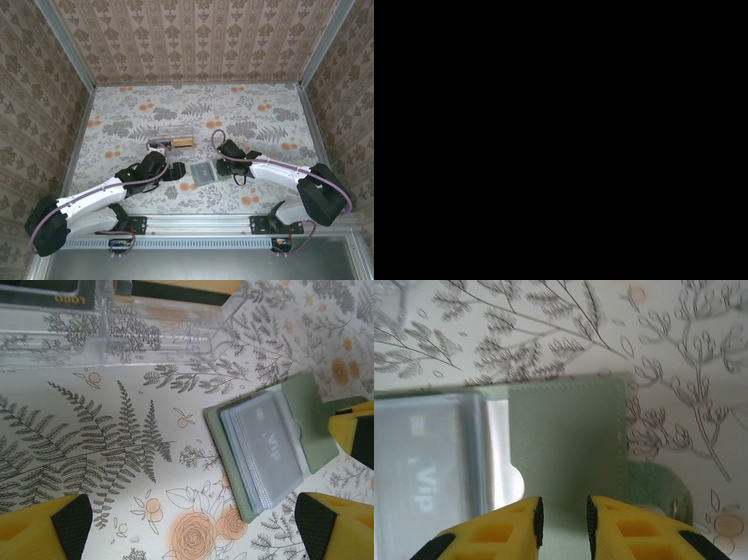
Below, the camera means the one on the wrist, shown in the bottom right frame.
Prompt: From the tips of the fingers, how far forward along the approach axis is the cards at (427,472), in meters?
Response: The approach depth from the fingertips to the cards at (427,472) is about 0.032 meters.

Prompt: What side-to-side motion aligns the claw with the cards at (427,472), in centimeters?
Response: The side-to-side move that centers the gripper on the cards at (427,472) is 7.6 centimeters left.

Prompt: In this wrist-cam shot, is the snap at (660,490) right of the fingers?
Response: Yes.

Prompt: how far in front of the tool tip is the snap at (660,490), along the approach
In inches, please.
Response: Depth-wise, along the approach, the snap at (660,490) lies in front of the fingers by 0.7 inches.

